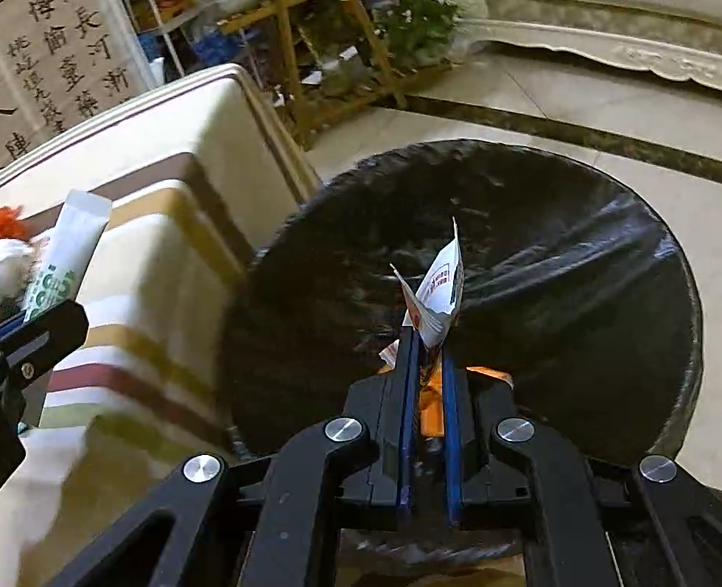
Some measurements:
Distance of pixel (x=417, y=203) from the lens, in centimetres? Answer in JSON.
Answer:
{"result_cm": 33.9}
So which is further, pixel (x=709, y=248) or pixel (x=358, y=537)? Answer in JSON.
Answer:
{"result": "pixel (x=709, y=248)"}
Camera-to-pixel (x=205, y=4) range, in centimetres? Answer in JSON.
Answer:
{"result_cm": 120.3}
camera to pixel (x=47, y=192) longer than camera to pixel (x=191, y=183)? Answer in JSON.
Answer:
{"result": true}
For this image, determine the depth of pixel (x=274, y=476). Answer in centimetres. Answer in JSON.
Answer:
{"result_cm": 7.3}
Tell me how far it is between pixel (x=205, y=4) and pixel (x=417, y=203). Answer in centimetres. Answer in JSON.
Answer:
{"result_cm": 134.1}
